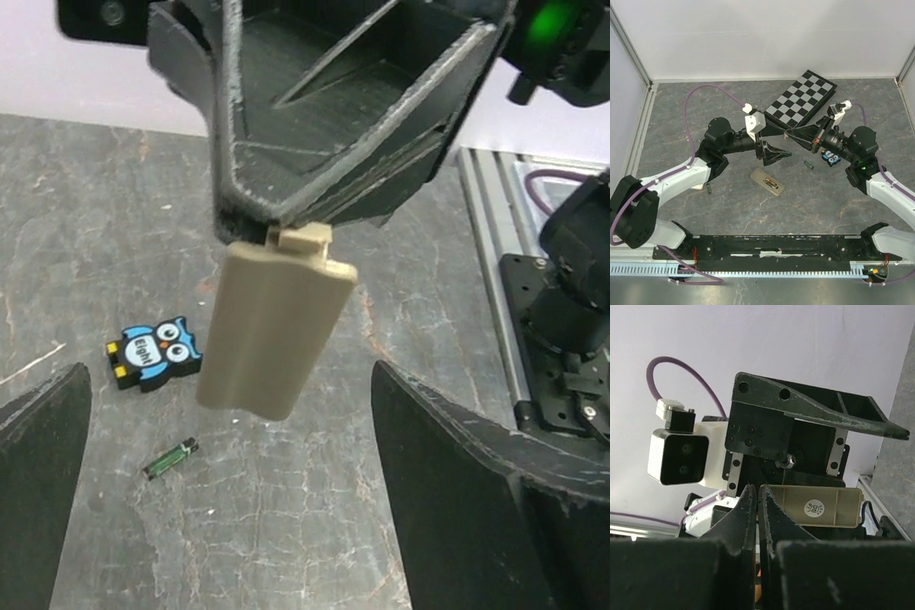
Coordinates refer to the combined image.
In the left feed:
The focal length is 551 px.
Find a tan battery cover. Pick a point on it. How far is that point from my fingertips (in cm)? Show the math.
Where the fingertips would meet: at (230, 375), depth ≈ 14.9 cm
Tan battery cover: at (274, 331), depth ≈ 10.7 cm
Ahead = object depth − fingertip depth = 10.7 − 14.9 = -4.2 cm
Right of the fingertips ≈ 0.9 cm
Down from the fingertips ≈ -1.4 cm
Straight-line distance = √(ahead² + right² + down²) = √((-4.2)² + 0.9² + (-1.4)²) = 4.5 cm
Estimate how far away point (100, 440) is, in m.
0.400
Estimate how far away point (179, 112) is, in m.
0.691
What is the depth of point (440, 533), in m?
0.099
